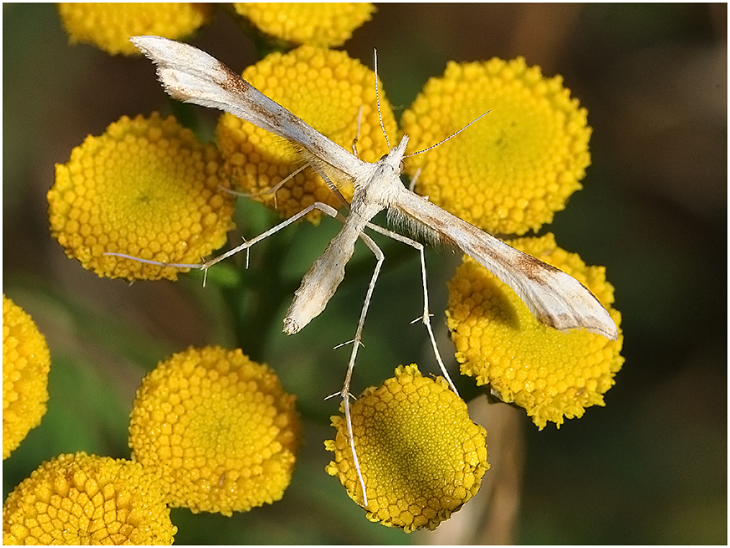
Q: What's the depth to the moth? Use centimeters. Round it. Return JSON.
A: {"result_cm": 5}
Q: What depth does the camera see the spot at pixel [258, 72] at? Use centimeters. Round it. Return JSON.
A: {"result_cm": 5}
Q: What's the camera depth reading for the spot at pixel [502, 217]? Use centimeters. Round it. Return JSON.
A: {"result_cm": 5}
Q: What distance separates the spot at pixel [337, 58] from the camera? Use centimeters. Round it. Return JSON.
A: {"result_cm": 5}
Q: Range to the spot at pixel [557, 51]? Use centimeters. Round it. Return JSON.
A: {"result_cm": 5}
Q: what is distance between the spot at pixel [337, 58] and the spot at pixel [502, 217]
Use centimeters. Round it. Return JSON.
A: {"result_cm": 1}
